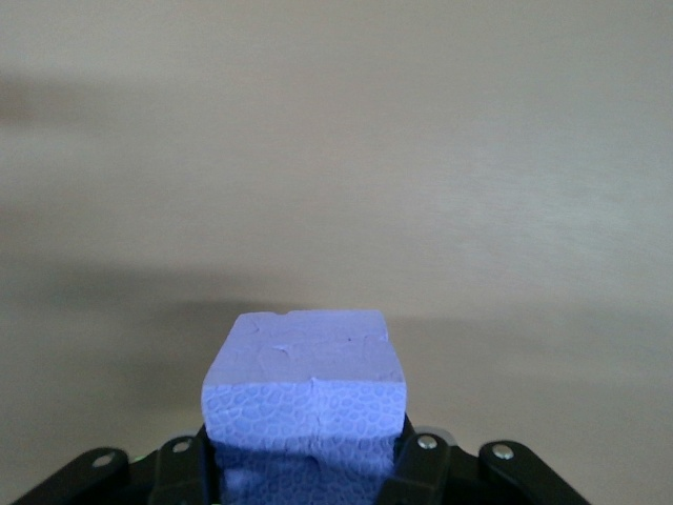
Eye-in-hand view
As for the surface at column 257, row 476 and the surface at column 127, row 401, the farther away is the surface at column 127, row 401.
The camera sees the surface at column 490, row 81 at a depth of 26.5 cm.
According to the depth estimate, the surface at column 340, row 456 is 11.3 cm from the camera.
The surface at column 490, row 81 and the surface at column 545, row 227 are 10.3 cm apart.
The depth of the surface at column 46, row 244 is 26.9 cm.
